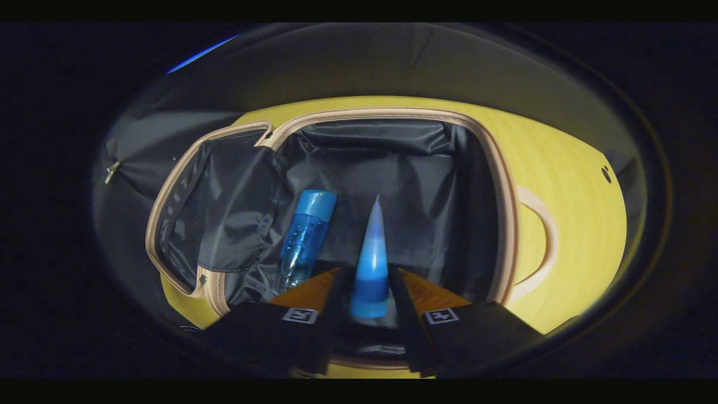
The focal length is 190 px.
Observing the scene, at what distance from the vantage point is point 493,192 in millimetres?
117

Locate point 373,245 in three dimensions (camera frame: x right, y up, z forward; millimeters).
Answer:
(12, -43, 154)

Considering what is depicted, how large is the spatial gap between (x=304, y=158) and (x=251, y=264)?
0.159 meters

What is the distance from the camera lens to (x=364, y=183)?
201mm

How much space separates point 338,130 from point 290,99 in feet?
0.859

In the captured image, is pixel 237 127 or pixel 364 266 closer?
pixel 364 266

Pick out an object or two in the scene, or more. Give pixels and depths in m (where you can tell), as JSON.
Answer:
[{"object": "blue tube", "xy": [371, 265], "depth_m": 0.144}, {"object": "open suitcase", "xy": [503, 223], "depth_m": 0.098}, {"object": "blue bottle", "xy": [303, 238], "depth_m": 0.170}, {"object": "yellow desk", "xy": [573, 183]}]

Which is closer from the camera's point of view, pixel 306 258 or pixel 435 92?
pixel 306 258

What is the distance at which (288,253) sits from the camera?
167mm

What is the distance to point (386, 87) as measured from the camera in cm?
28.2

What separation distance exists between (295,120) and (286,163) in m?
0.063

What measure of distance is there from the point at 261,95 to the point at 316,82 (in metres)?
0.160

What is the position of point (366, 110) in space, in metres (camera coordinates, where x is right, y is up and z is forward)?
(0.008, 0.115, 0.181)

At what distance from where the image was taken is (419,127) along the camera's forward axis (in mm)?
173

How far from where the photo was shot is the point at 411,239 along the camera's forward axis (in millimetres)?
166

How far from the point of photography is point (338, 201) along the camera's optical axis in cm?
19.8

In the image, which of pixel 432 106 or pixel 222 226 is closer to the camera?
pixel 222 226

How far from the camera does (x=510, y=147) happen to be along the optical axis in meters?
0.196
